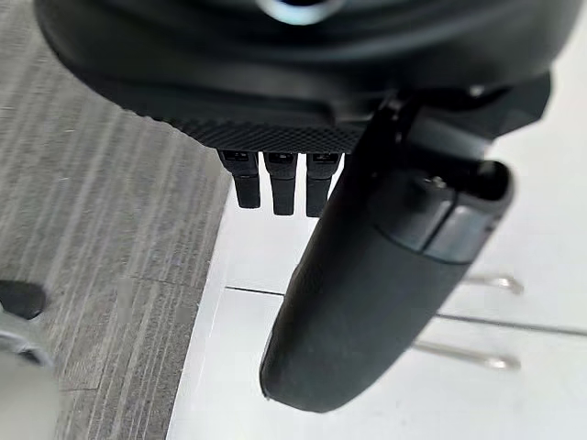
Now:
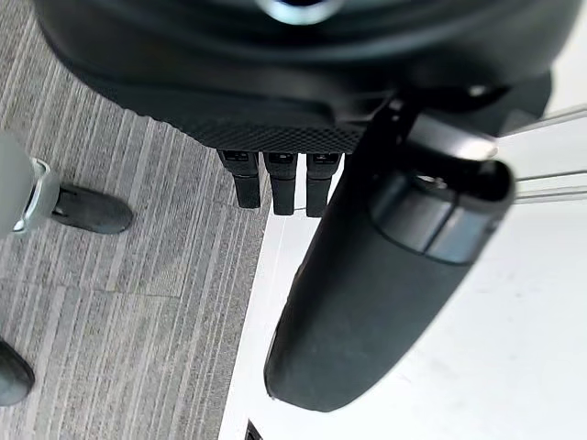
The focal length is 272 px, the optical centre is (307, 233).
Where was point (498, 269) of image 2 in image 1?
[387, 395]
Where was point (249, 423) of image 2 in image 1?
out of view
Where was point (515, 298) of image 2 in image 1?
[399, 426]
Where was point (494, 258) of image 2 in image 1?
[384, 383]
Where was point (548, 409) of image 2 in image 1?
out of view
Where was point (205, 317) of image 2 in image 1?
[126, 409]
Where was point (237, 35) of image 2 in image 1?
on the gripper
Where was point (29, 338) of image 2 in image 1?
out of view
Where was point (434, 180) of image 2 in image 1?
on the gripper
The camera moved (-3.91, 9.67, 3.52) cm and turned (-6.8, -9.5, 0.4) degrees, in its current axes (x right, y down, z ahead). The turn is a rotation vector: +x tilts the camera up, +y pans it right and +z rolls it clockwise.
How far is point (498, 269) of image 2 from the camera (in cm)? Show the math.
Same point in image 1: (387, 395)
Lens distortion: small
With the camera's turn undone = (387, 395) rotated by (6.8, 9.5, -0.4) degrees = (433, 362)
Disparity in y = 362 - 269 = 93 px
Pixels from centre = 362 - 233 = 129 px
Depth = (focal length × move down - pixels from centre × move ahead) / disparity = (272 × 9.67 - 129 × 3.52) / 93 = (2630.24 - 454.08) / 93 = 2176.16 / 93 = 23.4 cm
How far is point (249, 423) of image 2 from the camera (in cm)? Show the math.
Same point in image 1: out of view, so can't triangulate
Depth by eye ≈ 51.4 cm
